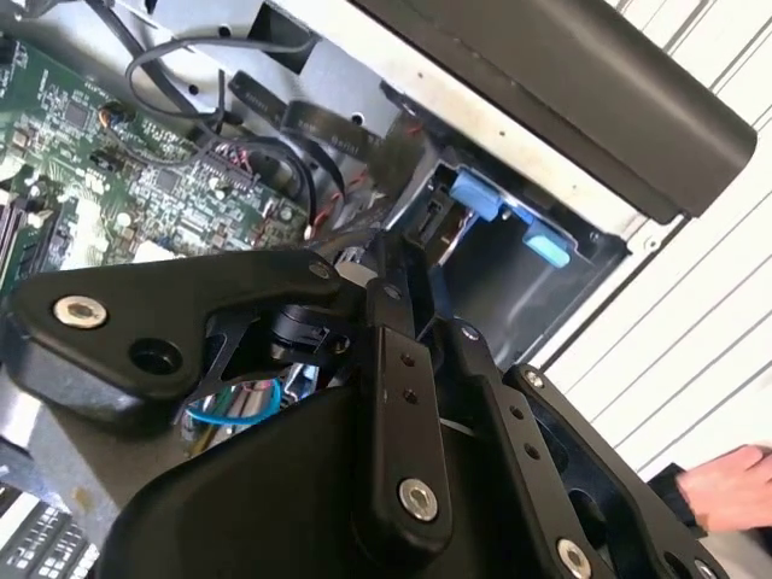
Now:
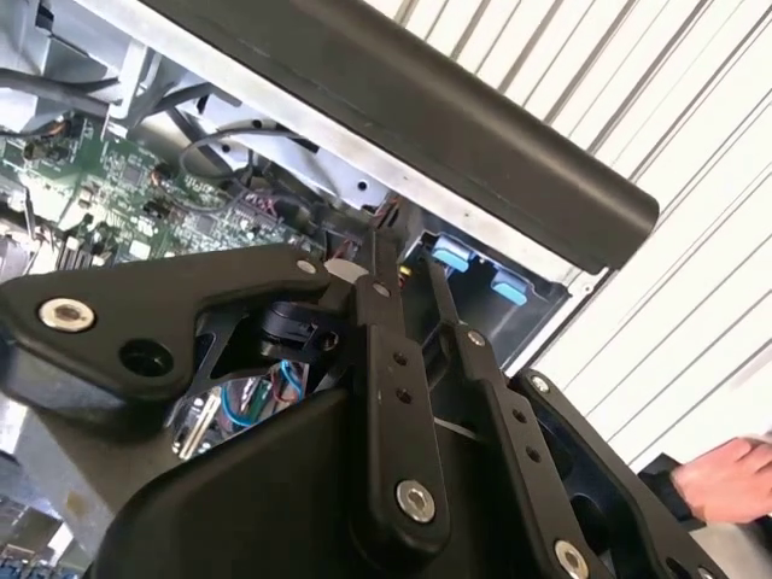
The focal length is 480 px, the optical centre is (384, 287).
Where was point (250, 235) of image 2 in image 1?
[220, 195]
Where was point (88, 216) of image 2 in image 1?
[27, 168]
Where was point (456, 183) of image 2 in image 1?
[491, 86]
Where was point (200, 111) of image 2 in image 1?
[150, 11]
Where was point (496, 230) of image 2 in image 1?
[538, 158]
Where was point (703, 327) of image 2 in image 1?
[734, 319]
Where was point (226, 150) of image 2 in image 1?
[193, 91]
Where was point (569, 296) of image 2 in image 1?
[628, 253]
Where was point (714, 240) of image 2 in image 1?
[755, 218]
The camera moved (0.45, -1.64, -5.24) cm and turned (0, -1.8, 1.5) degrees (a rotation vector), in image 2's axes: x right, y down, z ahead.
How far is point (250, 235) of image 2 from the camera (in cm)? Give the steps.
In image 1: (220, 195)
Lens distortion: small
Corrected for the turn = (220, 195) rotated by (0, 1.8, -1.5) degrees = (234, 200)
Parallax in y = 200 - 235 = -35 px
Pixels from centre = 200 - 287 = -87 px
Depth = (focal length * move down - pixels from centre * move ahead) / parallax = (480 * (-1.64) - (-87) * (-5.24)) / (-35) = (-787.2 - 455.88) / (-35) = -1243.08 / (-35) = 35.5 cm
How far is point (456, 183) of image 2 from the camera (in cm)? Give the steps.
In image 1: (491, 86)
Lens distortion: small
Corrected for the turn = (491, 86) rotated by (0, 1.8, -1.5) degrees = (502, 82)
Parallax in y = 82 - 183 = -101 px
Pixels from centre = 82 - 287 = -205 px
Depth = (focal length * move down - pixels from centre * move ahead) / parallax = (480 * (-1.64) - (-205) * (-5.24)) / (-101) = (-787.2 - 1074.2) / (-101) = -1861.4 / (-101) = 18.4 cm
